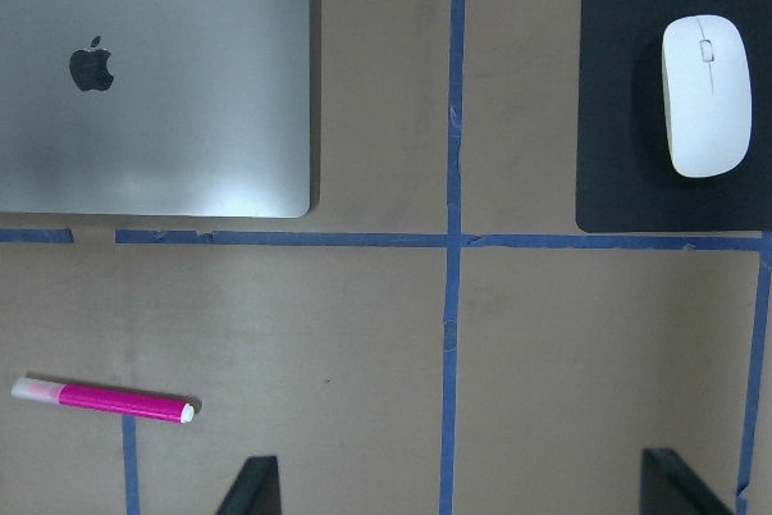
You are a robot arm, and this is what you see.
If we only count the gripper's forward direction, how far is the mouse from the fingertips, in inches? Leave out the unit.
10.5
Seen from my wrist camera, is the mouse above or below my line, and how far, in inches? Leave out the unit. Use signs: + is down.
-5.4
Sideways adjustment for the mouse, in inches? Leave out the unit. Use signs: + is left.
-7.4
